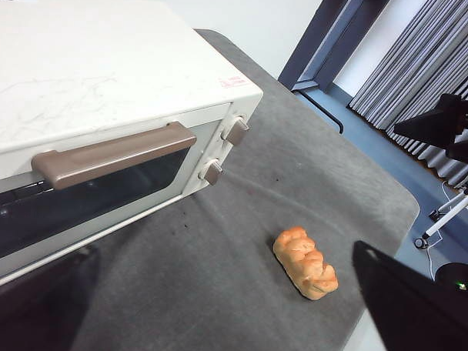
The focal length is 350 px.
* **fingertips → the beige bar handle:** 164mm
